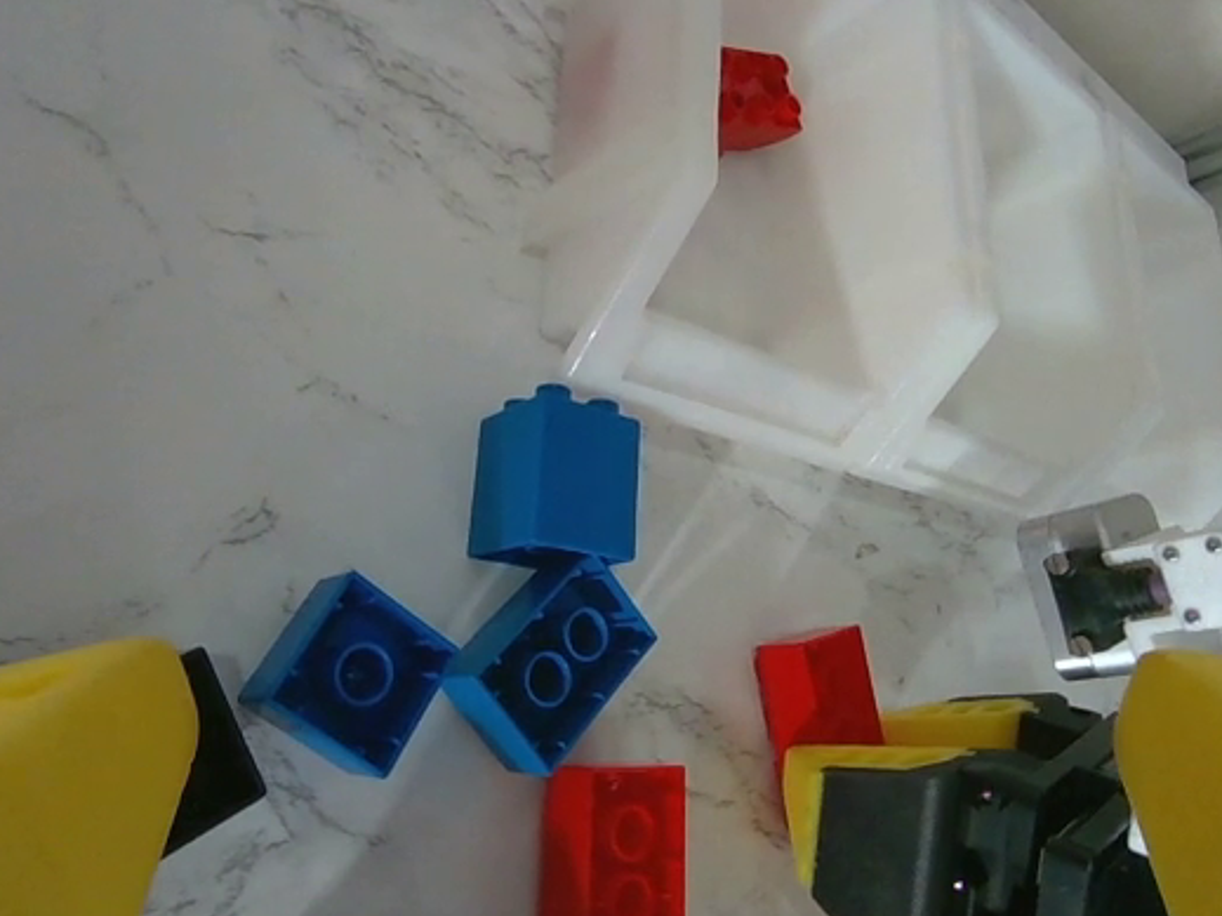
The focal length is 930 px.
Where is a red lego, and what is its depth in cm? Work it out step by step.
Location: (613, 820)
Edges: (542, 870), (683, 870)
Apparent size = 683 − 542 = 141 px
True size ≈ 3.6 cm
Depth = focal length × true size / apparent size = 930 × 3.6 / 141 = 23.7 cm
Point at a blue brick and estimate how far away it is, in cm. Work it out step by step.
Location: (352, 674)
Edges: (285, 628), (421, 717)
Apparent size = √((421 − 285)² + (717 − 628)²) = 163 px
True size ≈ 3.5 cm
Depth = focal length × true size / apparent size = 930 × 3.5 / 163 = 20.0 cm
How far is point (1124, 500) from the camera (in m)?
0.22
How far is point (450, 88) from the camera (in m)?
0.28
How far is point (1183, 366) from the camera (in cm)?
45.5
